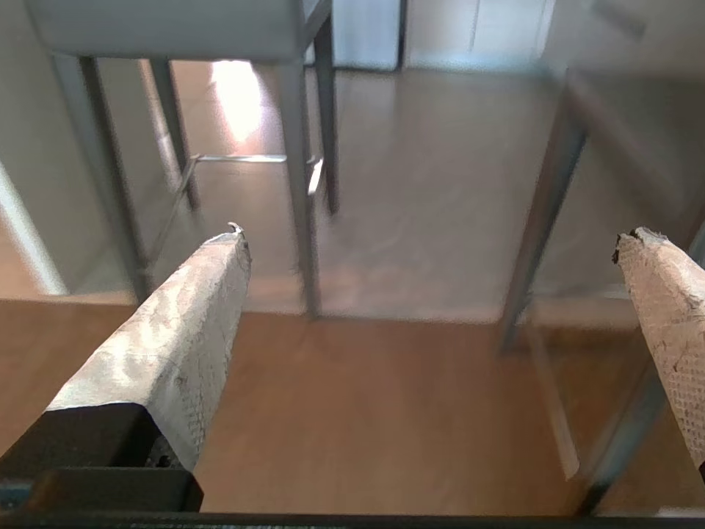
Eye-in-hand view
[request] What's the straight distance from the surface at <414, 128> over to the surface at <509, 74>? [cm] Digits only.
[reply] 91
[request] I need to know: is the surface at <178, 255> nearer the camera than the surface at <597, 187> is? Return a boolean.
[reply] True
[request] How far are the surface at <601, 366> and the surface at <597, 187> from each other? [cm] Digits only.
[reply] 78
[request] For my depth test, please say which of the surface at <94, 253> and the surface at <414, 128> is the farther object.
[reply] surface at <414, 128>
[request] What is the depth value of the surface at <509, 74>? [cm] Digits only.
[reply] 237
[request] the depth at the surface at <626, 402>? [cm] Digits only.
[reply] 43
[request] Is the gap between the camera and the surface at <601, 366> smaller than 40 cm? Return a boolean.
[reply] False
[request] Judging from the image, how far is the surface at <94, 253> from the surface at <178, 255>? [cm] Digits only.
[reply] 19
